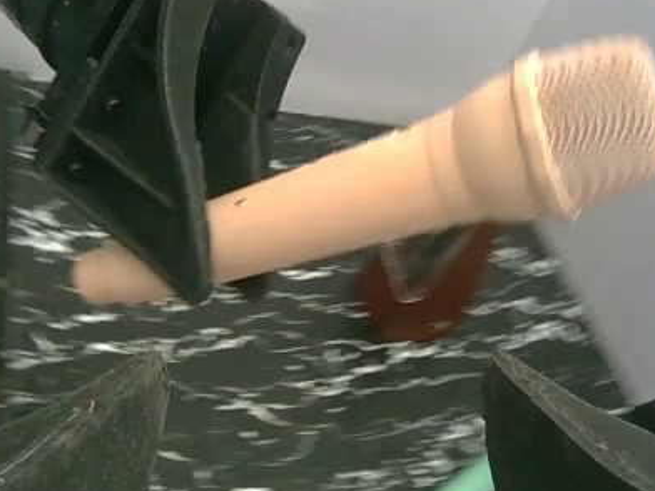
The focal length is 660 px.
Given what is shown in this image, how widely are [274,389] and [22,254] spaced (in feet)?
0.904

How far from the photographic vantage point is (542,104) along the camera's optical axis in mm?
171

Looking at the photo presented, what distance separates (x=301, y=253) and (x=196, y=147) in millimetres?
55

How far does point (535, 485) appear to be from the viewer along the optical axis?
10.9 centimetres

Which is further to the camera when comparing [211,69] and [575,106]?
[211,69]

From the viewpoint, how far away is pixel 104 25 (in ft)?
0.790

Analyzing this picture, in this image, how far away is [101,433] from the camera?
0.107 metres

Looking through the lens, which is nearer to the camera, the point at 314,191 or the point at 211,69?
the point at 314,191

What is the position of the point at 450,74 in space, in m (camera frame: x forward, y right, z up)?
(1.035, 0.191, 0.266)

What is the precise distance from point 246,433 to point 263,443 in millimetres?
18

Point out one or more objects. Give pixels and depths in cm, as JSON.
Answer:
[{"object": "pink microphone", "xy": [428, 181], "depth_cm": 19.5}]

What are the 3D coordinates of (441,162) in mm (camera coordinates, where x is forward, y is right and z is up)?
(192, 33, 24)

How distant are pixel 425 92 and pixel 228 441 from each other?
2.214 feet

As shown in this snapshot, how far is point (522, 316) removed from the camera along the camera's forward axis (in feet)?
2.706

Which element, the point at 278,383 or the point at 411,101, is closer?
the point at 278,383

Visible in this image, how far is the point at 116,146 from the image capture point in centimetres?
24.7

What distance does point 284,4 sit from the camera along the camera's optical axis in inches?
33.99

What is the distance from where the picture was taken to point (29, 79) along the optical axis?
2.600 ft
